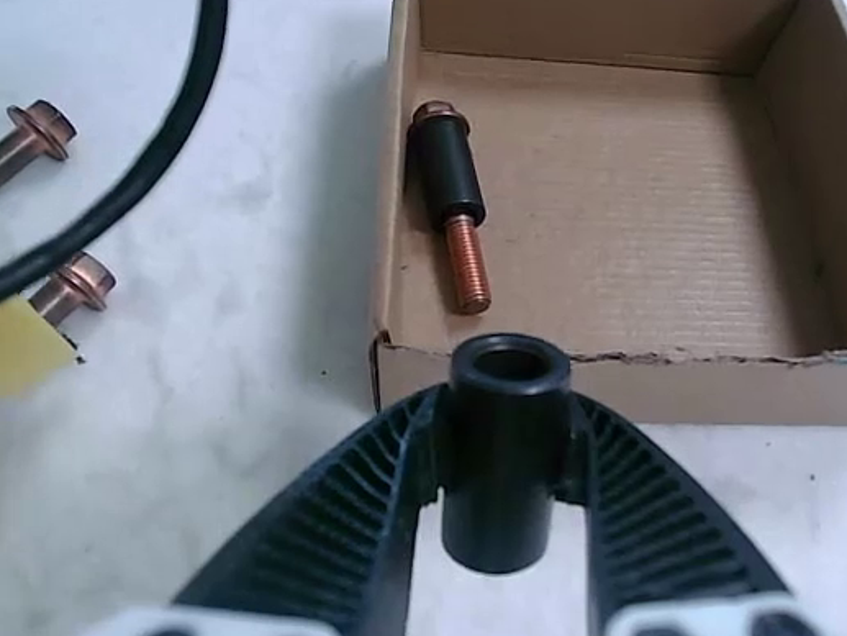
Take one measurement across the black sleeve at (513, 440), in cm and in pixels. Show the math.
Physical size ~ 4.4 cm
Edge pixels: (513, 335), (513, 572)
Size in pixels = 572 - 335 = 237 px
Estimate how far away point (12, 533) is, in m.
0.182
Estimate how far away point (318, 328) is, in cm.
22.4
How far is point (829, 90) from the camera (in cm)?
26.6
